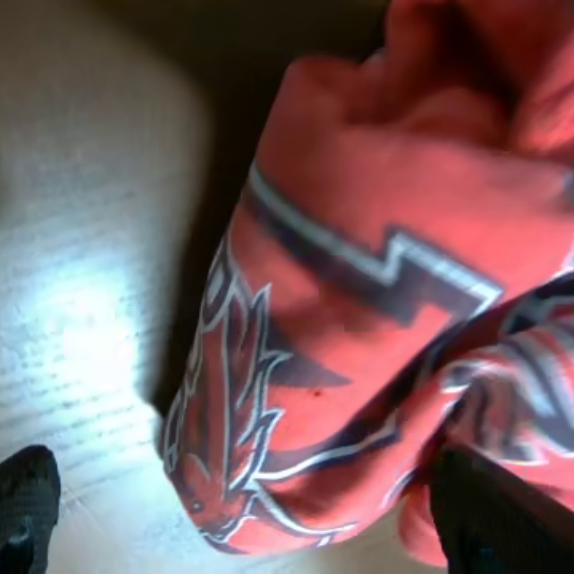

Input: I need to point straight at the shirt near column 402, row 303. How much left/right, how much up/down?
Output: Needs 3.5 centimeters to the right and 1.9 centimeters up to point at the shirt near column 402, row 303.
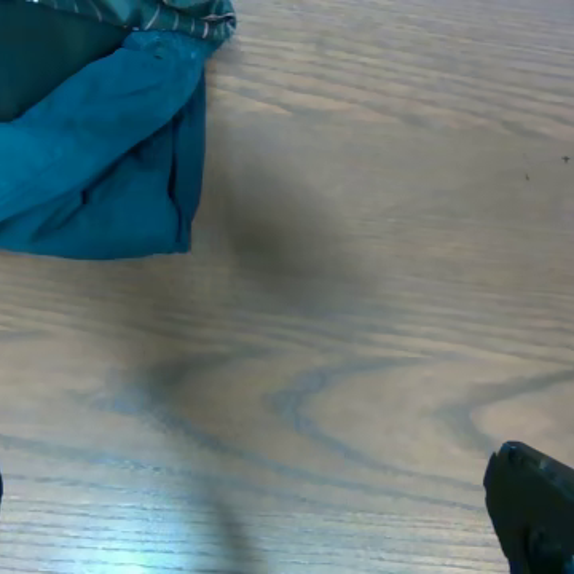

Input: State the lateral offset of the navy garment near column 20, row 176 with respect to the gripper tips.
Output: 11.8 centimeters to the left.
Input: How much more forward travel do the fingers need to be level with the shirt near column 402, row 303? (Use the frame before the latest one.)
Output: About 3.0 centimeters along the axis.
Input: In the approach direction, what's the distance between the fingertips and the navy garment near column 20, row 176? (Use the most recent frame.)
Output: 19.7 centimeters forward.
